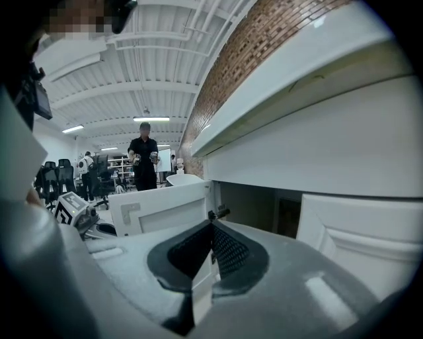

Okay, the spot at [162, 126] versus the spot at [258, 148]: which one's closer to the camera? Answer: spot at [258, 148]
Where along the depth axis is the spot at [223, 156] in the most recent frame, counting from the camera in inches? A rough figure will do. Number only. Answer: 10
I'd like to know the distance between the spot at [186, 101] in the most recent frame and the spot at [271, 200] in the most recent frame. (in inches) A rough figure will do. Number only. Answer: 130
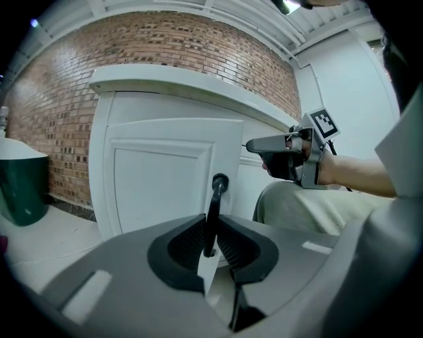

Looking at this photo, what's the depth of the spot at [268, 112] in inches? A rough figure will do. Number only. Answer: 10
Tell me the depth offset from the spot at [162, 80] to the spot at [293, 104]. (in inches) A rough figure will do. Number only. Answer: 36
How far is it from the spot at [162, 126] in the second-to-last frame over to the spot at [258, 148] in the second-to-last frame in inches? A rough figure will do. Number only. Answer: 184
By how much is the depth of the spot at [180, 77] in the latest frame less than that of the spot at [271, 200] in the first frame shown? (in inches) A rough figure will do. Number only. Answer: 14
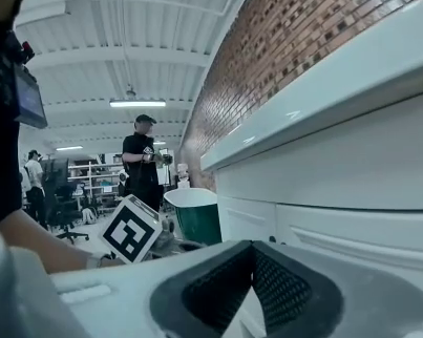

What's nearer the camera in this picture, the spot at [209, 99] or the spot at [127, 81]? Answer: spot at [209, 99]
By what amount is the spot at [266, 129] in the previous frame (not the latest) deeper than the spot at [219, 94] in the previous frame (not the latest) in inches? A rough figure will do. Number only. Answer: 4
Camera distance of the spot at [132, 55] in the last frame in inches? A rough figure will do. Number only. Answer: 86
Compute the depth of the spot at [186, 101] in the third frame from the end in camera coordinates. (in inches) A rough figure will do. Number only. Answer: 104
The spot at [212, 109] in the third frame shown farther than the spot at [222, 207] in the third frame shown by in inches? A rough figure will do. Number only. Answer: 63
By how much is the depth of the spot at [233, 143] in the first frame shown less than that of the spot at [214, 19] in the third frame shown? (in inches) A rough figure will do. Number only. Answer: 60
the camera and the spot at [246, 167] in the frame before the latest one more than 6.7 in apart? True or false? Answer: true
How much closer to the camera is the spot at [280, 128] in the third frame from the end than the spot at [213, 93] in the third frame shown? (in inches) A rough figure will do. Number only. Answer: 78
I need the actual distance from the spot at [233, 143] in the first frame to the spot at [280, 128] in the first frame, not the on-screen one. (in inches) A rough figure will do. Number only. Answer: 4
